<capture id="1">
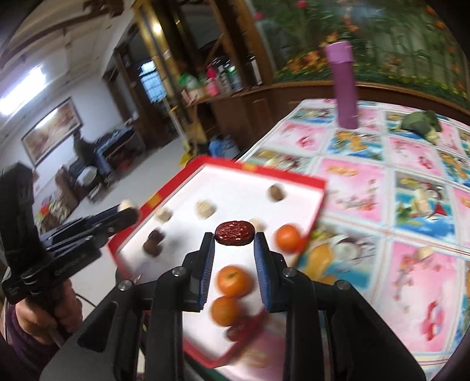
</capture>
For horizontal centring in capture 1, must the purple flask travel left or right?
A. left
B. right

A. left

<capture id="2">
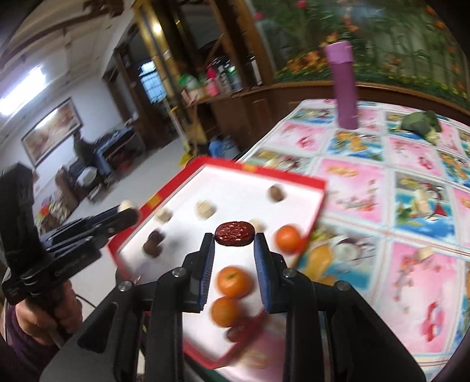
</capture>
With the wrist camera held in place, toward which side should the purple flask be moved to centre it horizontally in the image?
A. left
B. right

A. left

